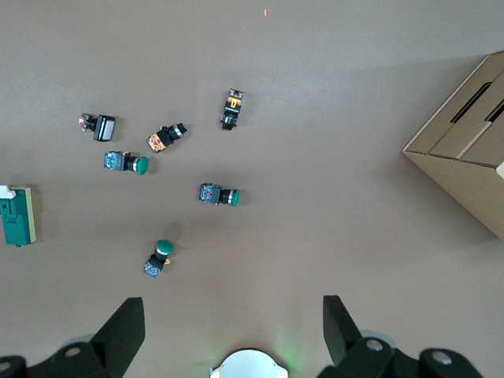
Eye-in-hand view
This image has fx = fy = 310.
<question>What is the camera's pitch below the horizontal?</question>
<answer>78 deg</answer>
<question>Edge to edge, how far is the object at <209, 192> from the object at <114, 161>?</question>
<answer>4.4 inches</answer>
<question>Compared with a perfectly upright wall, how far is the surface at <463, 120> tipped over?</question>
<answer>1 deg</answer>
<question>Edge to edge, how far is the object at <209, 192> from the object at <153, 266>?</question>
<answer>4.7 inches</answer>
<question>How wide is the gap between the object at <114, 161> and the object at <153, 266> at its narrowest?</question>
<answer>5.7 inches</answer>
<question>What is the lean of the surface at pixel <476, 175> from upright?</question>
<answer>0 deg</answer>
